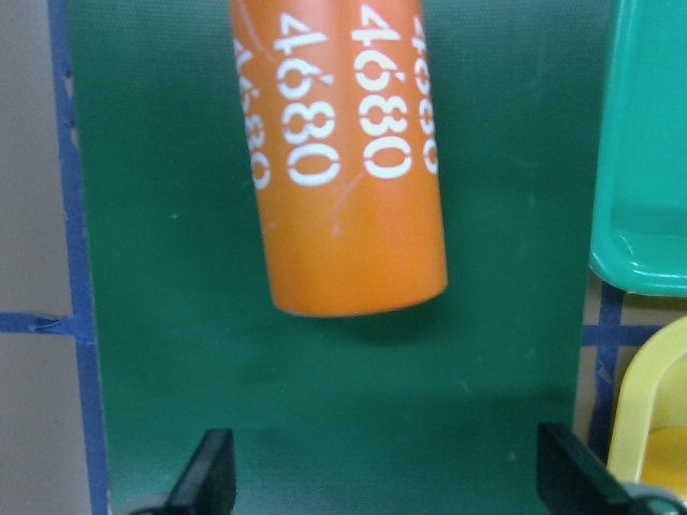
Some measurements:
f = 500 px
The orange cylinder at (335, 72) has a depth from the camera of 10.3 cm.
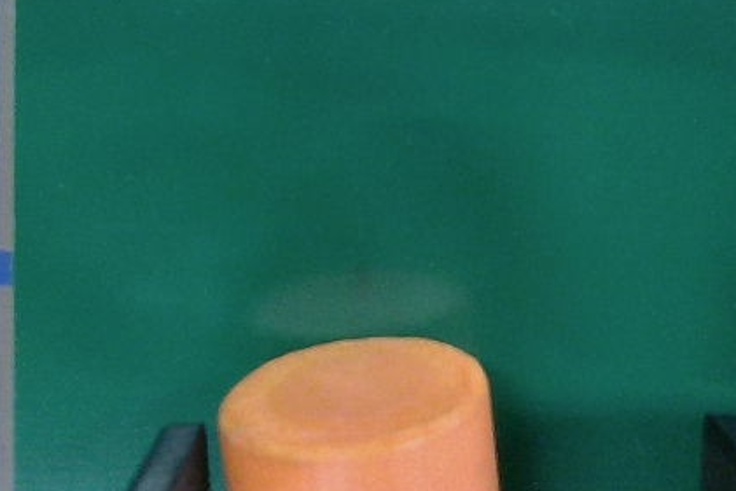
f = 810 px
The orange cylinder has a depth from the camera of 12.1 cm.
